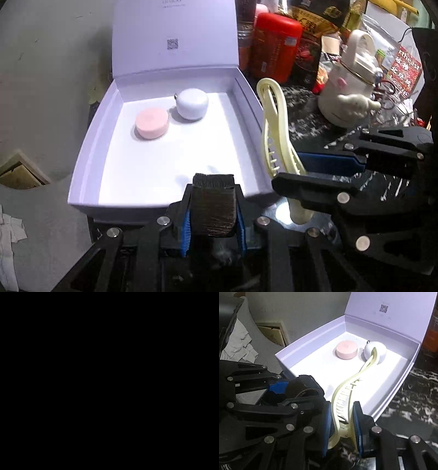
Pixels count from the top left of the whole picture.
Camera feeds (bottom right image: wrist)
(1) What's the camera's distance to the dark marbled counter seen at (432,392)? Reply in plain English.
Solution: From the lens, the dark marbled counter seen at (432,392) is about 20.1 cm away.
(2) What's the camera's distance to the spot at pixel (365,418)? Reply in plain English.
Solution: From the lens, the spot at pixel (365,418) is about 9.5 cm away.
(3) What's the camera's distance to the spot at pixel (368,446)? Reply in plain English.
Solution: From the lens, the spot at pixel (368,446) is about 7.0 cm away.
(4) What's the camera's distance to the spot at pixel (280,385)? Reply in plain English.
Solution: From the lens, the spot at pixel (280,385) is about 14.5 cm away.
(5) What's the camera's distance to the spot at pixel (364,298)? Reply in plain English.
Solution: From the lens, the spot at pixel (364,298) is about 27.3 cm away.
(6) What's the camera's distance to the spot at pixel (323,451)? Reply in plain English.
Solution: From the lens, the spot at pixel (323,451) is about 7.2 cm away.
